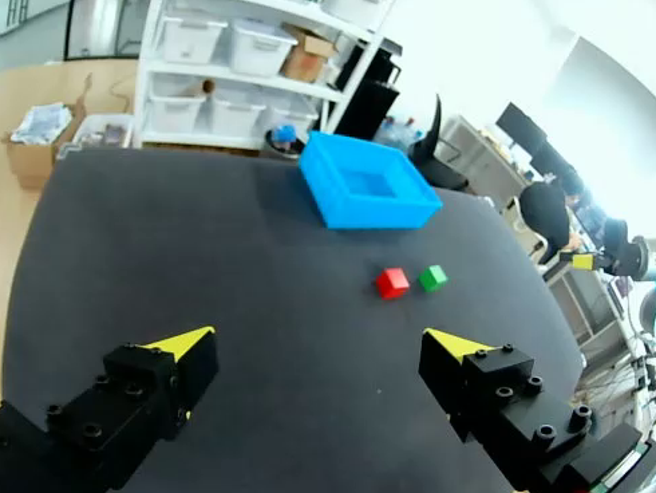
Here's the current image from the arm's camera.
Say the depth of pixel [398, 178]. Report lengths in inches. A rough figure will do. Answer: About 23 in
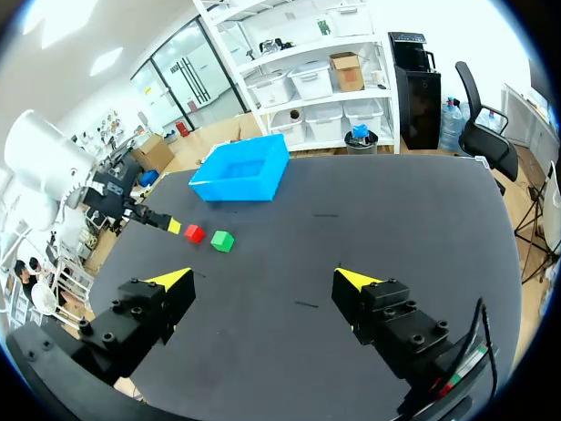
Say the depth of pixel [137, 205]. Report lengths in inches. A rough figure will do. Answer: About 10 in
